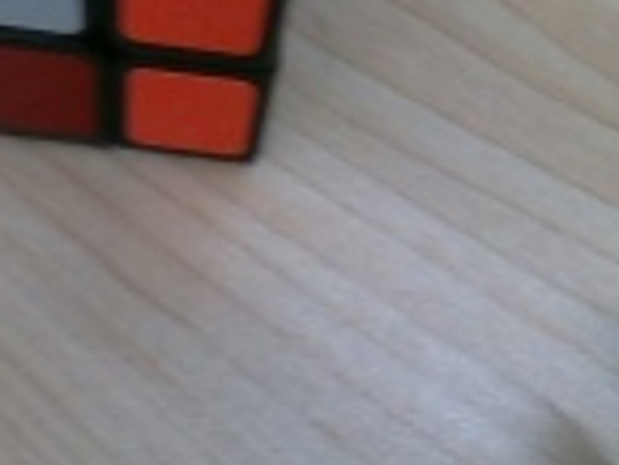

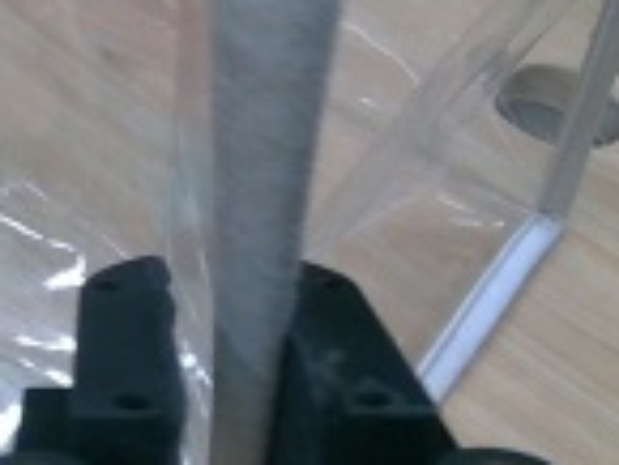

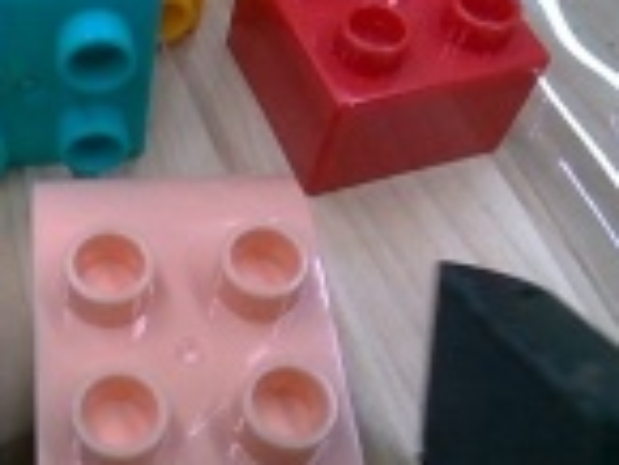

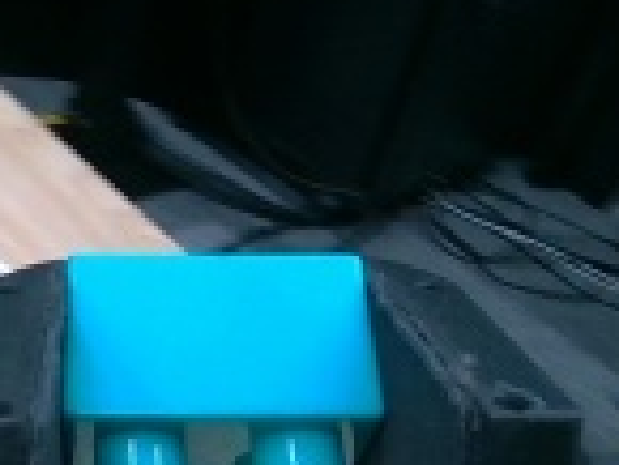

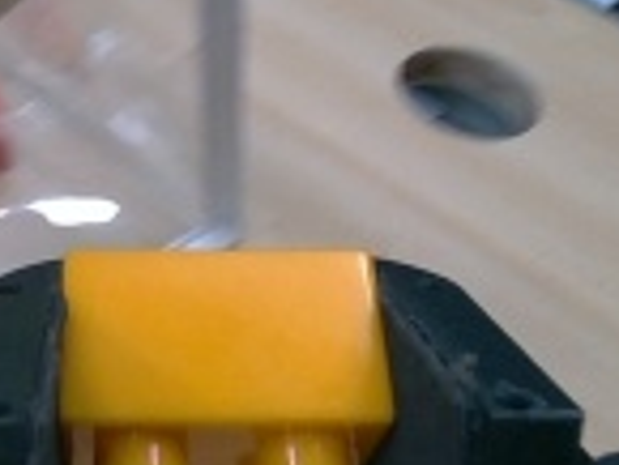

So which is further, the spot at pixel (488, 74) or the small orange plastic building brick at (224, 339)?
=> the spot at pixel (488, 74)
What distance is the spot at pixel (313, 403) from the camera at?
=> 8.6 cm
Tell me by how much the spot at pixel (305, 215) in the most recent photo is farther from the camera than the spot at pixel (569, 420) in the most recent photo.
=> 20.9 cm
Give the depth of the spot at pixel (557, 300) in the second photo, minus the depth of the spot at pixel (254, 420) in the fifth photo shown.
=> 19.3 cm
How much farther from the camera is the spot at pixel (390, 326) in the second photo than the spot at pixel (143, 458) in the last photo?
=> 17.4 cm
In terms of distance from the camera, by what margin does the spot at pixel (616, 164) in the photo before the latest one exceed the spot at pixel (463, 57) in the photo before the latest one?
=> 45.8 cm
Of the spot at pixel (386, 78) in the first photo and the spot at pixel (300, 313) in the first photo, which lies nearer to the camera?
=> the spot at pixel (300, 313) in the first photo
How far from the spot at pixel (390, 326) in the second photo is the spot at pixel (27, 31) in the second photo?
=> 16.6 cm
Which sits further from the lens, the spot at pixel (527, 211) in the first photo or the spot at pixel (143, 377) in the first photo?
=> the spot at pixel (527, 211) in the first photo
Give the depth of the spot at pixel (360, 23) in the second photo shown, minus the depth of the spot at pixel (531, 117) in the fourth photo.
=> -180.0 cm
